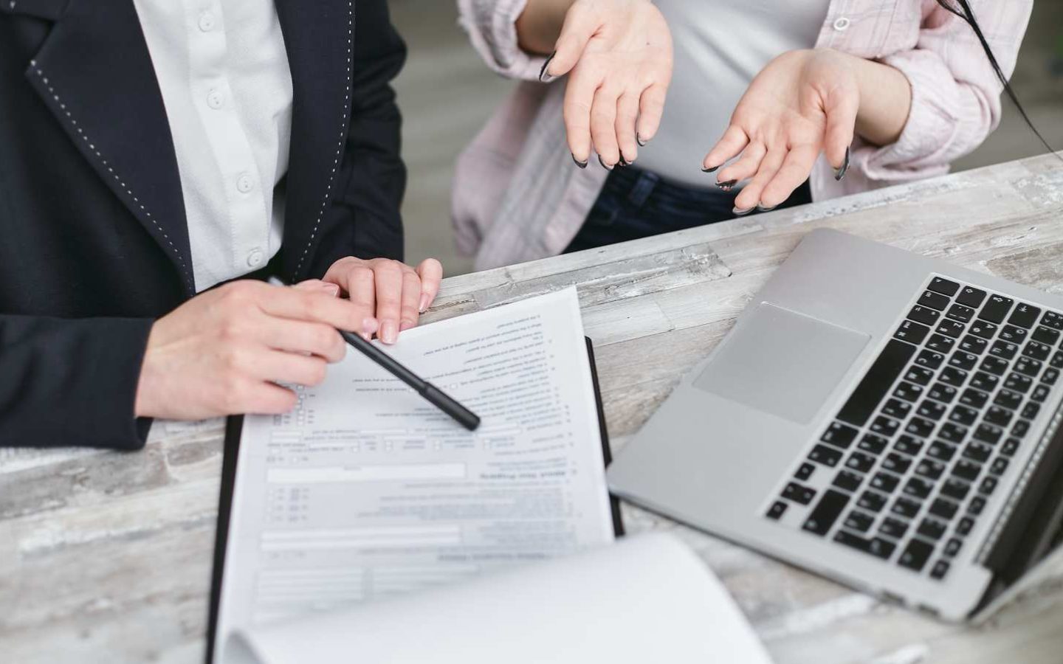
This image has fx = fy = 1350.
| the black pen length estimate | 144 mm |
